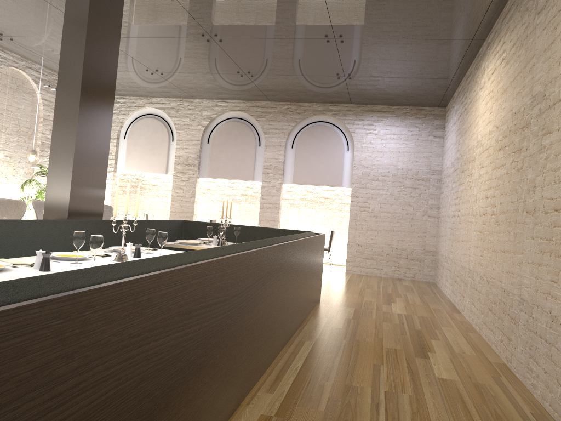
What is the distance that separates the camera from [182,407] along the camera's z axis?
2124 mm

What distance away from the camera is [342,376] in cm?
381

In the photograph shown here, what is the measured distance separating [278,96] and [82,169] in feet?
20.0

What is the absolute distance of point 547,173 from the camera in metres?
3.79

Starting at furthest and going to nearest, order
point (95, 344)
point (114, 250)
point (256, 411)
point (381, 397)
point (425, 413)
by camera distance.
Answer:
point (114, 250) > point (381, 397) > point (425, 413) > point (256, 411) > point (95, 344)

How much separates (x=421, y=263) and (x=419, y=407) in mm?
7681

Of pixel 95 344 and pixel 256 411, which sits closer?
pixel 95 344

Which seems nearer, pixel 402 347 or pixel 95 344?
pixel 95 344

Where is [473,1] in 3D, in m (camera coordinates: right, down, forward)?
(2.23, -2.18, 5.62)

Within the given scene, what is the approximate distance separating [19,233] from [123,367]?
304cm

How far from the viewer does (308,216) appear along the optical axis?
502 inches

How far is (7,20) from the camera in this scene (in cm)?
754

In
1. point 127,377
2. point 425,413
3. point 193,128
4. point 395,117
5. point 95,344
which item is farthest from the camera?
point 193,128

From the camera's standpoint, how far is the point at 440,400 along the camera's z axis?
11.3 ft

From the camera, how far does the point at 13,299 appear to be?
1257mm

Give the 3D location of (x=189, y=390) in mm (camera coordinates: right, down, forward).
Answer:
(-412, 903, 2194)

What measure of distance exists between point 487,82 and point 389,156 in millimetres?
4645

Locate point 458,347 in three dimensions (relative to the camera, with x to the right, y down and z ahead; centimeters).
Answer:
(185, 163, 504)

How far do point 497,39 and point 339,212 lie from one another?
23.5 ft

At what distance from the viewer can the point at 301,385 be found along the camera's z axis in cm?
353

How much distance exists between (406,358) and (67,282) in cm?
371

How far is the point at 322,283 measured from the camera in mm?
8935

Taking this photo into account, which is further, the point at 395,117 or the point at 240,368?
the point at 395,117
